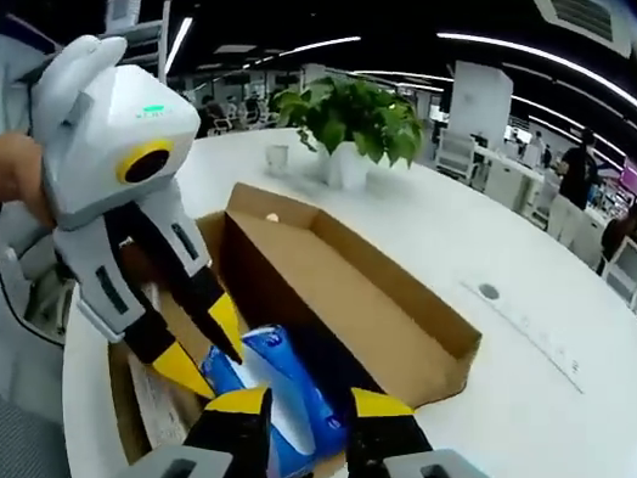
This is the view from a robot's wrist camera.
Question: Taking the surface at (x=264, y=319) as the closer one, how much farther is the surface at (x=466, y=122) (cm)?
Answer: 397

Question: How far away does the surface at (x=385, y=91) sit from the point where this was shot (cm)?
Answer: 53

Question: Let me know the depth of the surface at (x=225, y=58). Measure in cm.
Answer: 460

Question: Compare the depth of the surface at (x=168, y=393) and the surface at (x=367, y=69). Which is farther?
Answer: surface at (x=367, y=69)

Question: How far back from the lens is the surface at (x=433, y=127) (cm)?
Answer: 468

